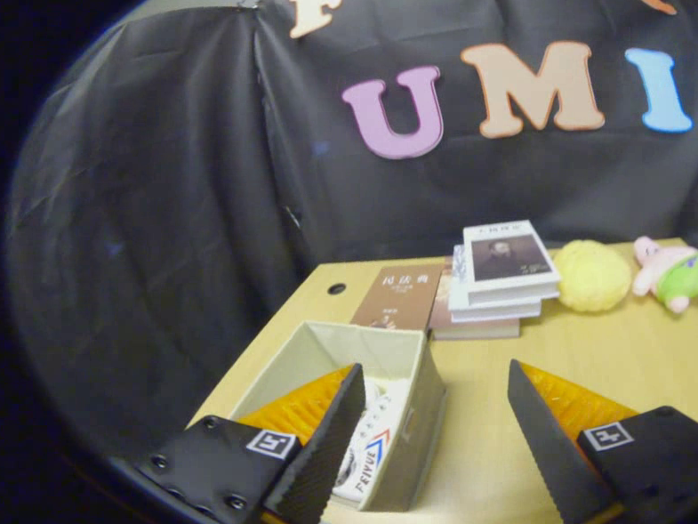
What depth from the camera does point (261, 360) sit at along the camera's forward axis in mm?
627

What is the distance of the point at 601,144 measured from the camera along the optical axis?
48.8 centimetres

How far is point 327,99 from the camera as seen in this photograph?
790 mm

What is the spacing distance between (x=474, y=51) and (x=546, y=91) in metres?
0.230

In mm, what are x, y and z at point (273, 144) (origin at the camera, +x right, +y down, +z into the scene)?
(-296, -461, 943)

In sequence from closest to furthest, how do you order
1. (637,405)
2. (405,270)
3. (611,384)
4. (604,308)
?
1. (637,405)
2. (611,384)
3. (604,308)
4. (405,270)

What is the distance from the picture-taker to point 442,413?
14.63 inches

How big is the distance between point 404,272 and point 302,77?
79.4cm

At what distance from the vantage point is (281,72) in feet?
2.599

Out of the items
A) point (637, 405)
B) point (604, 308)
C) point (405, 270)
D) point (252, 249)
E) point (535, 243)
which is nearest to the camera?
point (637, 405)

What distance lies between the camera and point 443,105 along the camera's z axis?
0.656 m

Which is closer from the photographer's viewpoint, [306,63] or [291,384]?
[291,384]

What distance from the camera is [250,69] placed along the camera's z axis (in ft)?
2.564

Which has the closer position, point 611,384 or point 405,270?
point 611,384

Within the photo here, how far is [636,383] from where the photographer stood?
241 millimetres

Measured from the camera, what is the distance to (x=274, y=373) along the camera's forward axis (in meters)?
0.365

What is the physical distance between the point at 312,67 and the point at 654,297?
119.3 centimetres

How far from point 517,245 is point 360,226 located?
569mm

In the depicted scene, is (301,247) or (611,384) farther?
(301,247)

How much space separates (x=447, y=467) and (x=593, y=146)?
881 mm

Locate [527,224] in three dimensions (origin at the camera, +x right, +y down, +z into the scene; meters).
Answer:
(0.421, -0.105, 0.598)

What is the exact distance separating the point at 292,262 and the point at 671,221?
1300mm

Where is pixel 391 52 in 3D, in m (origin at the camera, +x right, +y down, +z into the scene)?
(0.059, -0.676, 0.622)
